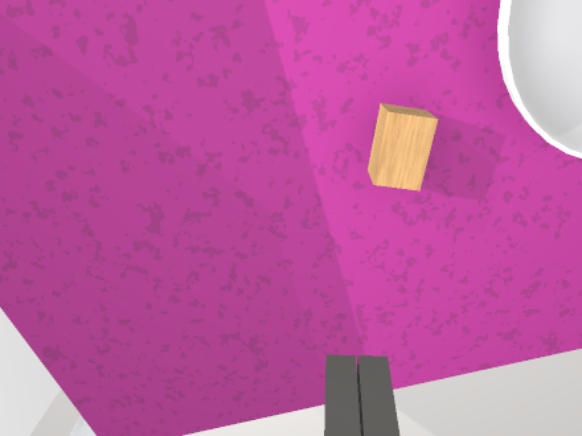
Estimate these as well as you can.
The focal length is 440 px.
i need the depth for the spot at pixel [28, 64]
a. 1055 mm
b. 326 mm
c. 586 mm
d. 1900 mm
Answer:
b
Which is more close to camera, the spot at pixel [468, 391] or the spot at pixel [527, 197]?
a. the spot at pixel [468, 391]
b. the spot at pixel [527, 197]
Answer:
b
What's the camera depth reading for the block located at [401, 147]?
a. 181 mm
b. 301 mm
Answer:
b
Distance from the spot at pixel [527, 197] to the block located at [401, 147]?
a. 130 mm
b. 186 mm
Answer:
a
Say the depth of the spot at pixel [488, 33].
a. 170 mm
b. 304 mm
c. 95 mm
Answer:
b
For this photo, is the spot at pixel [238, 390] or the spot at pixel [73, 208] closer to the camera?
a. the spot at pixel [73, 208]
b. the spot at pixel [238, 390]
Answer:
a
